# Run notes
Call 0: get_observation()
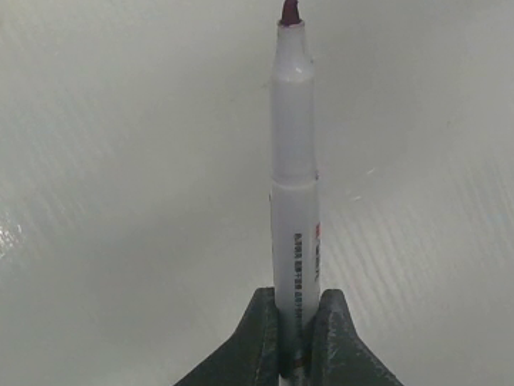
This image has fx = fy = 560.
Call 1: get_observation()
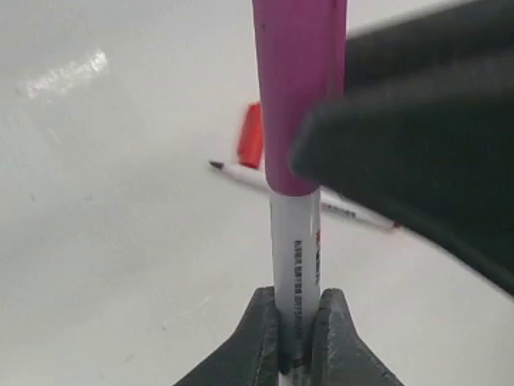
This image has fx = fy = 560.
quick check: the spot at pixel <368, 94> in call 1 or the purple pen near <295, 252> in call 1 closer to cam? the spot at pixel <368, 94> in call 1
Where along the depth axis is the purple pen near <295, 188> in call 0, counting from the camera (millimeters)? 105 mm
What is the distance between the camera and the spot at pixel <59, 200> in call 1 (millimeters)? 265 mm
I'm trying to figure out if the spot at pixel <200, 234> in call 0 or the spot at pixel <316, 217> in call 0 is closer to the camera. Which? the spot at pixel <316, 217> in call 0
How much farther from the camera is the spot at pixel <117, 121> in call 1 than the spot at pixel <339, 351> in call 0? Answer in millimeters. 190 mm
